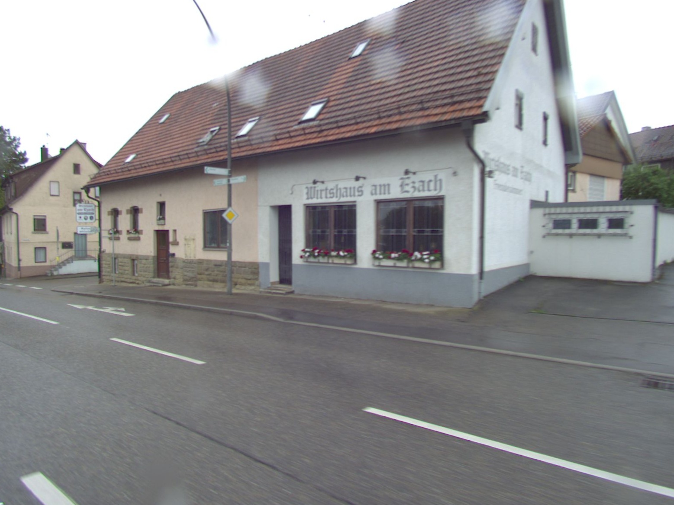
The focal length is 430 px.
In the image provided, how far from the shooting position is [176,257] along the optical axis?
59.3ft

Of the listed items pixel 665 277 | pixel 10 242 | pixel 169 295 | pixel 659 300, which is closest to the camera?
pixel 659 300

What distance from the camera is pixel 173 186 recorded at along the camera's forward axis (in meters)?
18.1

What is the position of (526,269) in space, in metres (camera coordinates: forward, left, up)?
(13.88, -5.80, -0.50)

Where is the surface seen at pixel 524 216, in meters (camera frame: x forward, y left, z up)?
(13.73, -5.69, 1.08)

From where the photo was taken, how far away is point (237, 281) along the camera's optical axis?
51.1 feet

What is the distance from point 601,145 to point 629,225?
8931 millimetres

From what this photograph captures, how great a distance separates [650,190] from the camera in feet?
73.4

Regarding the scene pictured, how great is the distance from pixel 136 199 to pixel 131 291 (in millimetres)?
4687

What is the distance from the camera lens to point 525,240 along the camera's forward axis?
45.9ft

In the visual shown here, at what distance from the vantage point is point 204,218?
16.9m

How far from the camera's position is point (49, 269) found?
3321 cm

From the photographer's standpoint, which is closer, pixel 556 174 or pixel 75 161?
pixel 556 174

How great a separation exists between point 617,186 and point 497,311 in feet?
51.0

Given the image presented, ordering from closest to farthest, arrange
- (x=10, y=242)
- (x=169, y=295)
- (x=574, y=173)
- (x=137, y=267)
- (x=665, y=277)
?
(x=665, y=277) → (x=169, y=295) → (x=574, y=173) → (x=137, y=267) → (x=10, y=242)

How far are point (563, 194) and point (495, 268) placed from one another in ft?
27.6

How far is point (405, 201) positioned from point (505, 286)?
3.62m

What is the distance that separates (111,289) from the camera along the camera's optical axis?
2003 centimetres

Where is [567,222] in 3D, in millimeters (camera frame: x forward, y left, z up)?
(13900, -7022, 894)

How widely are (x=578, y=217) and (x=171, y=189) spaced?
15.2 metres

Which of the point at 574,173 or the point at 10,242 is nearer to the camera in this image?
the point at 574,173

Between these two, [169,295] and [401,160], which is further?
[169,295]

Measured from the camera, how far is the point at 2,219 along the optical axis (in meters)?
39.5
